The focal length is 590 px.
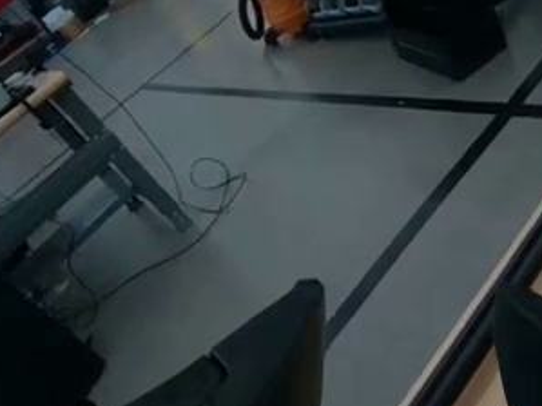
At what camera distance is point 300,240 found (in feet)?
7.281

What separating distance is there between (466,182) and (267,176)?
1046mm

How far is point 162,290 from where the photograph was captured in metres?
2.494

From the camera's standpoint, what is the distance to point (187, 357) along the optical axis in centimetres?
208.2

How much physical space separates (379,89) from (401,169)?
68.9 centimetres

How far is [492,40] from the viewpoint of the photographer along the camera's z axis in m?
2.363

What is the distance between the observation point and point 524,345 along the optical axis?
85 mm

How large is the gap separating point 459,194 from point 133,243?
1.667 meters

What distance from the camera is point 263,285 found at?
213.7cm

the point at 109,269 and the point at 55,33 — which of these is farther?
the point at 55,33

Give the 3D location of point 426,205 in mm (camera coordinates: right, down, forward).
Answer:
(529, 9, 1941)

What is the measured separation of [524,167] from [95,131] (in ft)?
5.631

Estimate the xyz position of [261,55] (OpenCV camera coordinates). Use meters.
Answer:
(-0.046, -0.970, 3.939)

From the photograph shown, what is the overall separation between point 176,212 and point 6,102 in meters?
0.828

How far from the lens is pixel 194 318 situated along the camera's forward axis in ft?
7.329

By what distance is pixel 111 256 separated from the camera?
9.746 ft

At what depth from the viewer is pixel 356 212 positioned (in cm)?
214.2

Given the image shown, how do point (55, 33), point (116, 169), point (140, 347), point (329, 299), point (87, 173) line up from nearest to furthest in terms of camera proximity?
point (329, 299)
point (140, 347)
point (87, 173)
point (116, 169)
point (55, 33)

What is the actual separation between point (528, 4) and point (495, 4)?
0.361m

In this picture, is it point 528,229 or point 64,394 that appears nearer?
point 528,229

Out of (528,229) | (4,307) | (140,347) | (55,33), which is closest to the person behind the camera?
(528,229)

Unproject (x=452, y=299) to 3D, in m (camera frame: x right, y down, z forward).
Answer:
(0.508, 0.273, 1.587)

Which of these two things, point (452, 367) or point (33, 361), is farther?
point (33, 361)
